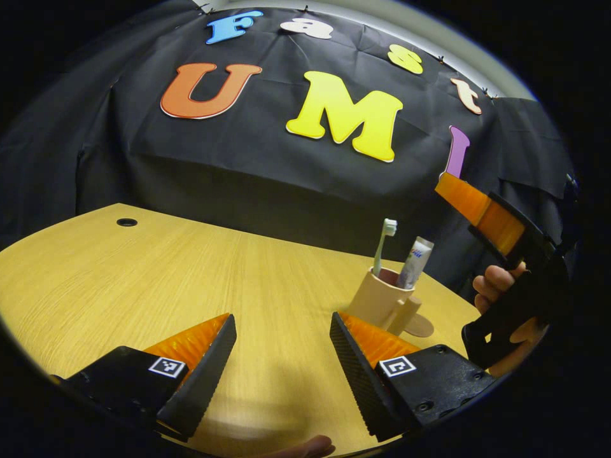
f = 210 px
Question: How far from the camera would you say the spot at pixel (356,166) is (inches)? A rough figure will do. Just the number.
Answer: 22

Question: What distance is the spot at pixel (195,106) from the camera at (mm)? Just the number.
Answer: 428

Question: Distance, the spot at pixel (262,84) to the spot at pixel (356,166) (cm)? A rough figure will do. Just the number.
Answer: 41

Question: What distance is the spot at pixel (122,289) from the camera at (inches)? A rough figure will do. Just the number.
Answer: 6

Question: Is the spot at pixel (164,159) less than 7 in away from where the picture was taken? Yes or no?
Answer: No

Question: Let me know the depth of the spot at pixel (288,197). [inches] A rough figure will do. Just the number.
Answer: 22

